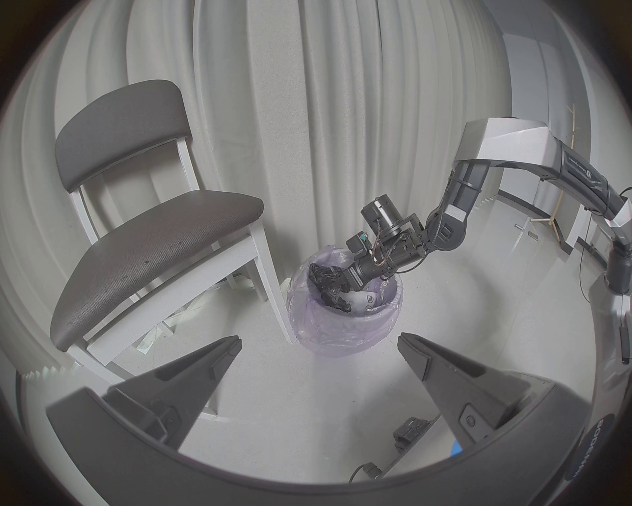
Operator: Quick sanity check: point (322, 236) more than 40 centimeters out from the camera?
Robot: yes
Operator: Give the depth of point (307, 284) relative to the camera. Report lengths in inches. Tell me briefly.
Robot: The distance from the camera to point (307, 284) is 15 inches.
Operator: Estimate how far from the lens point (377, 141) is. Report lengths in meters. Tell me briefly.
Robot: Seen from the camera, point (377, 141) lies at a depth of 0.46 meters.
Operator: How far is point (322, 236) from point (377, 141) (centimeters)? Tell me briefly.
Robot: Point (322, 236) and point (377, 141) are 37 centimeters apart.
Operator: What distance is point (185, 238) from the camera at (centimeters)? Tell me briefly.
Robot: Relative to the camera, point (185, 238) sits at a depth of 17 centimeters.
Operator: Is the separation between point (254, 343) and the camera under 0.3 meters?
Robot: no
